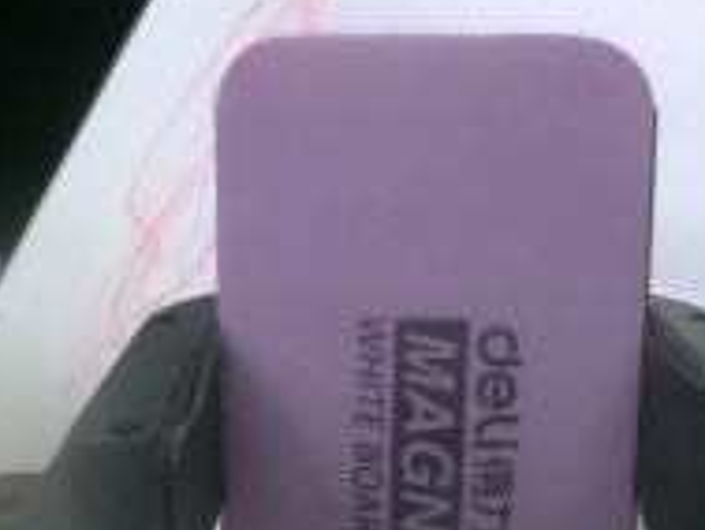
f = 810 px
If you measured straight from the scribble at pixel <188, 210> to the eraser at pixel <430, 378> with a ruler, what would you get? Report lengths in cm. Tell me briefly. 15.7 cm or so.
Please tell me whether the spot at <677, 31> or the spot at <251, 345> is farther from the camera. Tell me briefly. The spot at <677, 31> is deeper.
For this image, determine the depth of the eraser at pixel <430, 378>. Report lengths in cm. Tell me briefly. Its depth is about 8.6 cm.
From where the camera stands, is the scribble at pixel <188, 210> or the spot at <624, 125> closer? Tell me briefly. The spot at <624, 125> is the nearer one.
